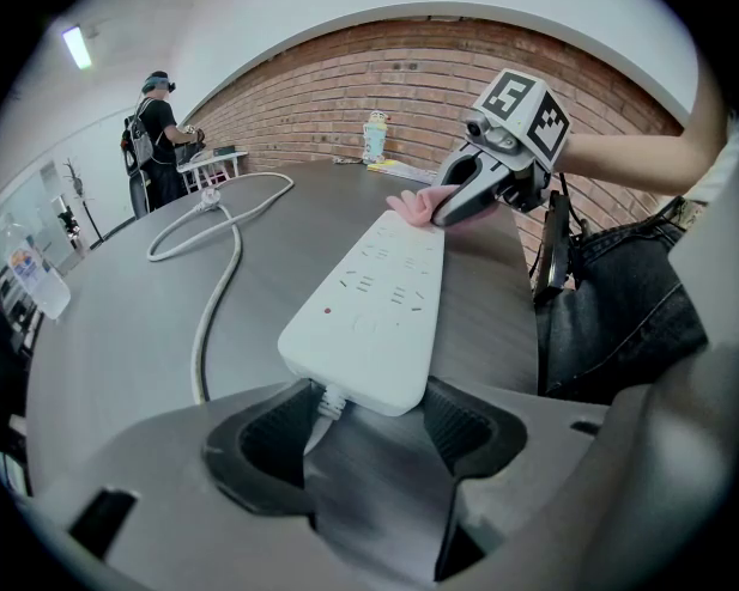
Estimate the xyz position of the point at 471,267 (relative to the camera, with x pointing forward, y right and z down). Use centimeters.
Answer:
(21.7, 13.3, -3.6)

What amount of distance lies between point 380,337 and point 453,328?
8.2cm

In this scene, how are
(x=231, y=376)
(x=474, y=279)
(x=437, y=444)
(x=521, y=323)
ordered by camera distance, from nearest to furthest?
(x=437, y=444) < (x=231, y=376) < (x=521, y=323) < (x=474, y=279)

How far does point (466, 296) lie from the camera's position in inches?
7.08

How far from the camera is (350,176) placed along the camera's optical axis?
0.47 meters

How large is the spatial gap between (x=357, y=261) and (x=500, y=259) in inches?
9.29

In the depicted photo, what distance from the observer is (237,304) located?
0.464 ft

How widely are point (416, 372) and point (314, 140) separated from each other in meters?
1.25

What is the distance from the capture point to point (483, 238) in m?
0.28

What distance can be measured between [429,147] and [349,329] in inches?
32.17

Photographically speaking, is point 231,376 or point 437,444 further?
point 231,376

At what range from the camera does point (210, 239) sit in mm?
203

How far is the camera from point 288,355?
0.348 feet

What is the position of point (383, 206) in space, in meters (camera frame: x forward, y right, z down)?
(0.322, 0.028, -0.170)

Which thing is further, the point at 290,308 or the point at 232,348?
the point at 290,308

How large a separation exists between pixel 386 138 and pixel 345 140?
0.25m

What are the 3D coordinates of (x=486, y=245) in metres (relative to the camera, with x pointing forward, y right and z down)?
(0.269, 0.198, -0.083)

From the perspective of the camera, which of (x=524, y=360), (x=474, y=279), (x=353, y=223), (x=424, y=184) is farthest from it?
(x=424, y=184)

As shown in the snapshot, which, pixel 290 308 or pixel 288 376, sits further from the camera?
pixel 290 308

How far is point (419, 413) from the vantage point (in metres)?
0.10

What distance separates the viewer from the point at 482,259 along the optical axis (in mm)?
236

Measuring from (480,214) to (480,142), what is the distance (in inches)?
3.46

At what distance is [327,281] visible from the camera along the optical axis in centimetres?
13.0
